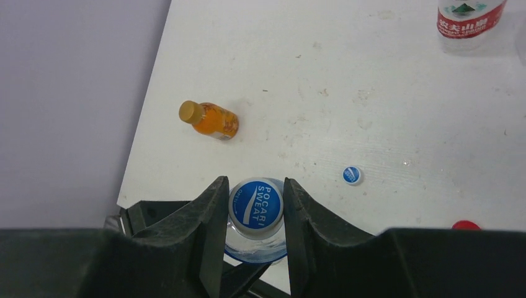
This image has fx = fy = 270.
1. The blue-and-white cap near (256, 208) doesn't move, so does the orange-gold cap near (188, 111) have to travel farther from the camera or closer to the camera to get to it?
(A) farther
(B) closer
(B)
2. On which side of the orange-gold cap near (188, 111) do the gripper's jaws appear in the photo, left or right?
(A) left
(B) right
(B)
3. Given the orange-gold cap near (188, 111), is the blue-and-white cap near (256, 208) down or up from it in the picture?
(A) up
(B) down
(B)
